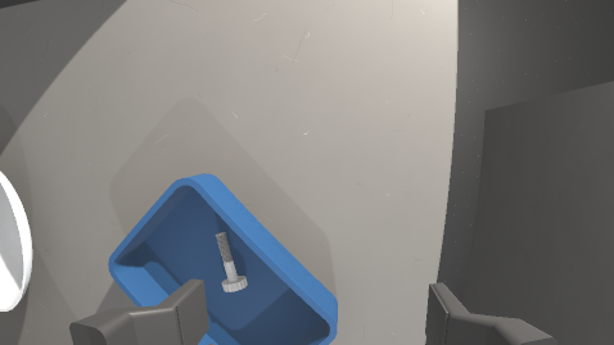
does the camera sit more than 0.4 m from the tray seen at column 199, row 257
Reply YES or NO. NO
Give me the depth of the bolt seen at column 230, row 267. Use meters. 0.269
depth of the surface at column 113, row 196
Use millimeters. 293
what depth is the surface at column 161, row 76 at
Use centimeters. 28.0
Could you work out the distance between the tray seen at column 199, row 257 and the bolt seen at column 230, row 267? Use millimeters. 33
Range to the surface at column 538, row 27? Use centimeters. 98.2
